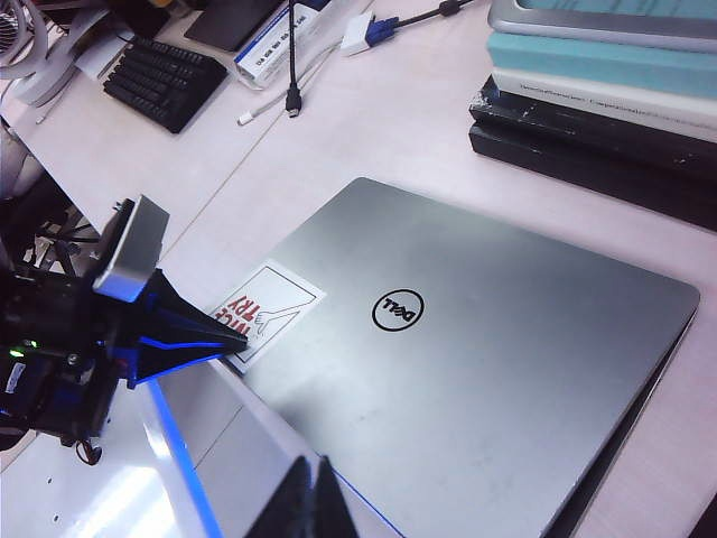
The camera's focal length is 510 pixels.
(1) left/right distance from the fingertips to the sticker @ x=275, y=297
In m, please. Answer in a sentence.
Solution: To be in line with the sticker @ x=275, y=297, the fingertips should slide 0.085 metres to the left.
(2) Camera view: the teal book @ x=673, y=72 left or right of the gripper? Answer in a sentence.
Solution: From the hand's current position, the teal book @ x=673, y=72 is to the right.
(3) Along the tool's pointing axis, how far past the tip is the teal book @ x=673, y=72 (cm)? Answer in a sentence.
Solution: For the fingertips to be even with the teal book @ x=673, y=72, the arm must advance 27.3 centimetres.
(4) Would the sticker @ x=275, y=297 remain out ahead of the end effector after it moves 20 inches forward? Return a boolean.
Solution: False
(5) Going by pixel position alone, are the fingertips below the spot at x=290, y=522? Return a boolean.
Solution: False.
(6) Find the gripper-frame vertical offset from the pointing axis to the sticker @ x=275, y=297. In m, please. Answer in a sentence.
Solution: The up/down move of the end effector in its own frame that lines it up with the sticker @ x=275, y=297 is 0.201 metres down.
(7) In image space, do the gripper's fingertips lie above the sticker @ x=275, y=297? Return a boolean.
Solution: False.
